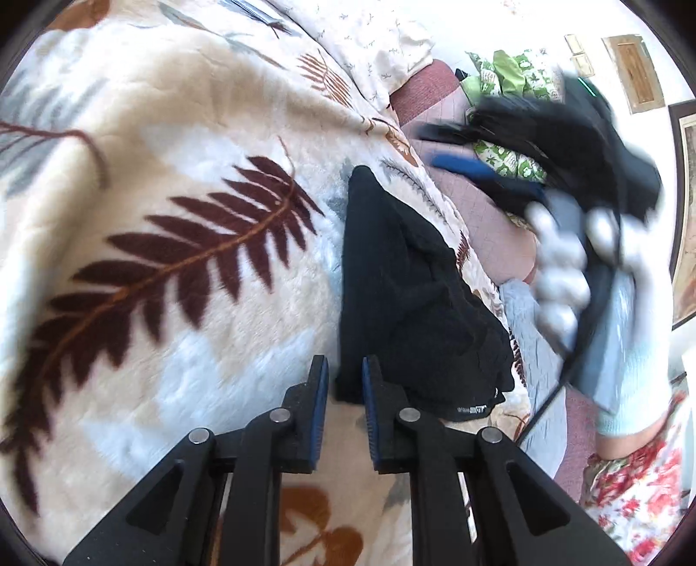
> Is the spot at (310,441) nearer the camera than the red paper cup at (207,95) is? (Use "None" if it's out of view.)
None
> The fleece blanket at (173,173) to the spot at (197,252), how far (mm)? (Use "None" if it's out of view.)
49mm
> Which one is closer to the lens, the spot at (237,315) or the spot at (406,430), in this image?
the spot at (406,430)
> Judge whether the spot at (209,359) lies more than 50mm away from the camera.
yes
